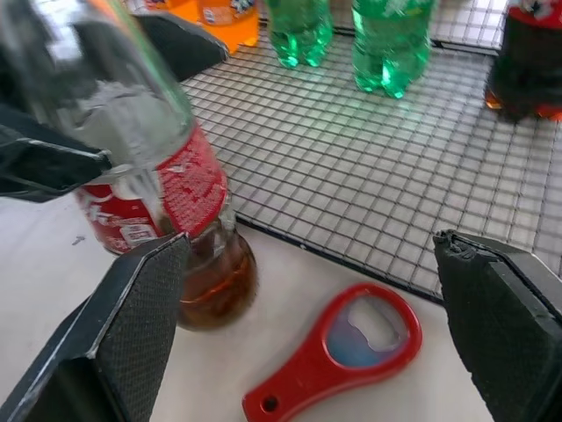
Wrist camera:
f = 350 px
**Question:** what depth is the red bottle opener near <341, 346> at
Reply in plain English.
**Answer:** The picture puts the red bottle opener near <341, 346> at a depth of 17.0 cm.

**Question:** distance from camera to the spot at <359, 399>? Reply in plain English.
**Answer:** The spot at <359, 399> lies at roughly 15.5 cm from the camera.

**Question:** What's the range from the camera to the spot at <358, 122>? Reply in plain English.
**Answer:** Relative to the camera, the spot at <358, 122> sits at a depth of 27.9 cm.

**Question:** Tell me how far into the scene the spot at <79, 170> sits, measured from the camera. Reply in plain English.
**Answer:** The spot at <79, 170> sits 9.6 cm from the camera.

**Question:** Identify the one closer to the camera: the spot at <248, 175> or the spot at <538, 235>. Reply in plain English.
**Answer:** Checking the spot at <248, 175> against the spot at <538, 235>, the one with less depth is the spot at <538, 235>.

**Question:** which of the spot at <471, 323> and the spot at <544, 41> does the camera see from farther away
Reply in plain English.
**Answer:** Comparing how far the spot at <471, 323> and the spot at <544, 41> are from the camera, the farther is the spot at <544, 41>.

